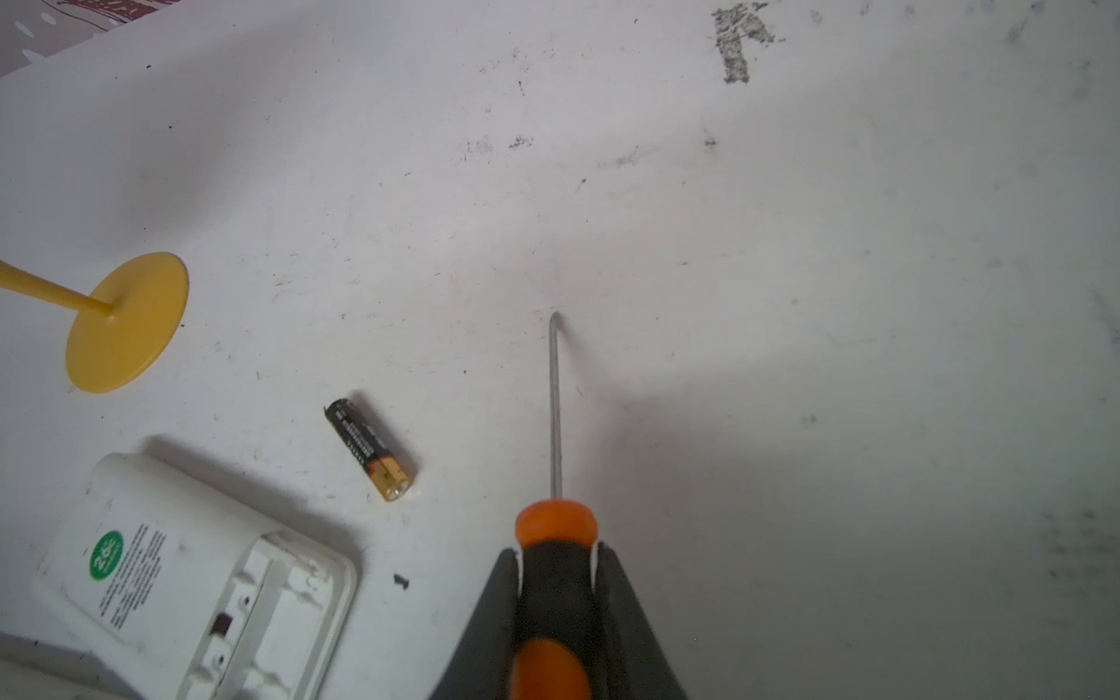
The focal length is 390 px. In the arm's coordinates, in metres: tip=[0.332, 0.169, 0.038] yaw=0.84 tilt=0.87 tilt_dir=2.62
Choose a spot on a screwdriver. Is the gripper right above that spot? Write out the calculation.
Screwdriver: pixel (557, 528)
Where the gripper would land: (554, 568)
Offset right in the image: about 0.004 m
Offset up in the image: about 0.009 m
Image right, in the arm's axes = (cos(yaw), sin(yaw)) = (cos(0.84), sin(0.84)) = (0.667, 0.745)
Image up, in the arm's axes = (-sin(yaw), cos(yaw)) = (-0.745, 0.667)
Move = offset right * image right + offset up * image up = 0.004 * (0.667, 0.745) + 0.009 * (-0.745, 0.667) = (-0.004, 0.009) m
Target = tip + move = (0.332, 0.169) + (-0.004, 0.009) = (0.328, 0.178) m
Length of the move = sqrt((-0.004)^2 + 0.009^2) = 0.010 m
Lined up (within 0.02 m)? 0.010 < 0.02, so yes
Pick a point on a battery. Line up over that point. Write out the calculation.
Battery: pixel (371, 453)
Where the gripper would land: (554, 568)
Offset right in the image: about -0.071 m
Offset up in the image: about 0.030 m
Image right, in the arm's axes = (cos(yaw), sin(yaw)) = (cos(0.84), sin(0.84)) = (0.667, 0.745)
Image up, in the arm's axes = (-sin(yaw), cos(yaw)) = (-0.745, 0.667)
Move = offset right * image right + offset up * image up = -0.071 * (0.667, 0.745) + 0.030 * (-0.745, 0.667) = (-0.070, -0.033) m
Target = tip + move = (0.332, 0.169) + (-0.070, -0.033) = (0.262, 0.136) m
Length of the move = sqrt((-0.070)^2 + (-0.033)^2) = 0.077 m
Lined up already (within 0.02 m)? 0.077 >= 0.02, so no
